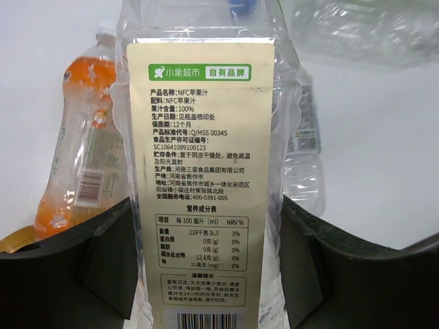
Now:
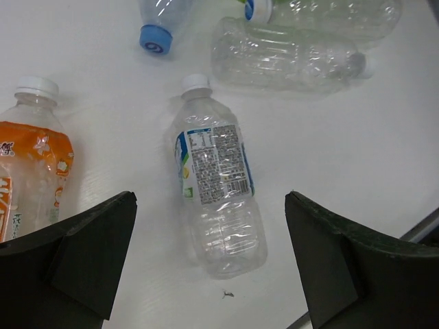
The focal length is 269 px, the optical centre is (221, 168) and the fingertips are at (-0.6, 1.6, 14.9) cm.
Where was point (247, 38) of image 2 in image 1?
[334, 3]
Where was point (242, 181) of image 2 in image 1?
[311, 138]
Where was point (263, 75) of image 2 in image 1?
[339, 43]
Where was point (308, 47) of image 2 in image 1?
[394, 15]
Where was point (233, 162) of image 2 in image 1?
[305, 120]
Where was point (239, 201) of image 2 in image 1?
[305, 156]
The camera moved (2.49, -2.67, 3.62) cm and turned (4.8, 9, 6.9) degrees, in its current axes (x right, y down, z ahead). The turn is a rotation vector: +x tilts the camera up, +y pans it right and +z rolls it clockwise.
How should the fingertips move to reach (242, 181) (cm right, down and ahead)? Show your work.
Same point in image 1: (311, 138)
Lens distortion: small
With the camera's turn undone = (311, 138) rotated by (-4.8, -9, -6.9) degrees = (263, 154)
Disparity in y = 154 - 181 = -27 px
Pixels from centre = 154 - 168 = -14 px
Depth = (focal length * move down - pixels from centre * move ahead) / disparity = (269 * (-2.67) - (-14) * 3.62) / (-27) = (-718.23 - (-50.68)) / (-27) = -667.55 / (-27) = 24.7 cm
Right of the camera = (x - centre x) * depth / focal length = (242 - 221) * 24.7 / 269 = 1.9 cm
Down from the camera = (y - centre y) * depth / focal length = (181 - 168) * 24.7 / 269 = 1.2 cm
From the fingertips = (right, down, depth) - fingertips = (1.9, 1.2, 24.7) - (-0.6, 1.6, 14.9) = (2.5, -0.4, 9.8) cm
Between the fingers? no
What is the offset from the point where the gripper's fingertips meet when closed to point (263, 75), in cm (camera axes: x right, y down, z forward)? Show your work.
Same point in image 1: (339, 43)
Lens distortion: small, but the parallax is too slight for a reliable depth
Depth: about 32.6 cm
Right of the camera = (x - centre x) * depth / focal length = (263 - 221) * 32.6 / 269 = 5.1 cm
Down from the camera = (y - centre y) * depth / focal length = (75 - 168) * 32.6 / 269 = -11.3 cm
From the fingertips = (right, down, depth) - fingertips = (5.1, -11.3, 32.6) - (-0.6, 1.6, 14.9) = (5.7, -12.9, 17.7) cm
Between the fingers? no
